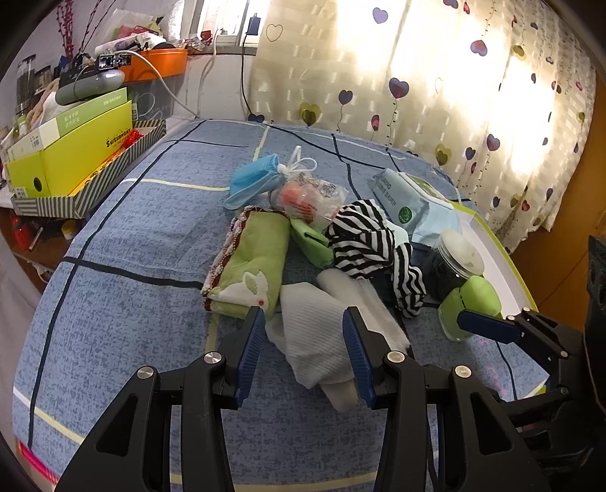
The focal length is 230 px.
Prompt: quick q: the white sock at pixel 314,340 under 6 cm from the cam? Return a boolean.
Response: False

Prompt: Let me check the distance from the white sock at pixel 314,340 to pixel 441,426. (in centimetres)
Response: That's roughly 9.5 cm.

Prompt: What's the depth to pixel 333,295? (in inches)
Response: Estimated at 7.7 in.

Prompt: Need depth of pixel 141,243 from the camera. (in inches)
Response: I'd say 7.8 in.

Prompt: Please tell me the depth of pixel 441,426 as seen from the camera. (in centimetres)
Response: 5.5 cm.

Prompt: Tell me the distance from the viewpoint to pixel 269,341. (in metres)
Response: Close to 0.170 m.

